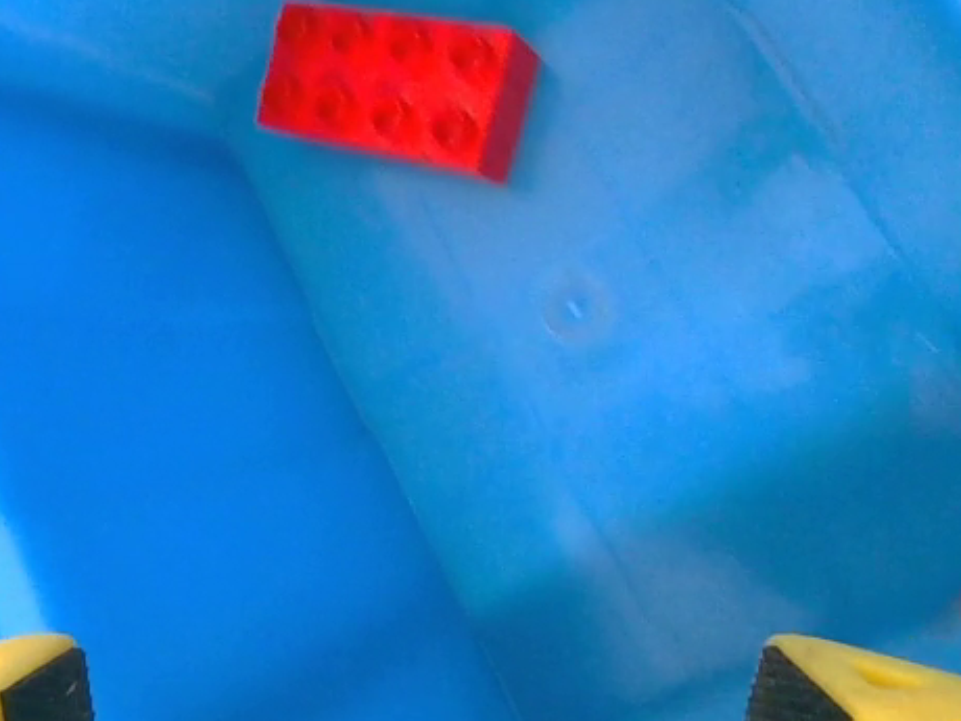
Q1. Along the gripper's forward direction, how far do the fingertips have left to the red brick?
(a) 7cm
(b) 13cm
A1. b

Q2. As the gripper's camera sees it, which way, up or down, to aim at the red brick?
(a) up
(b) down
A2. a

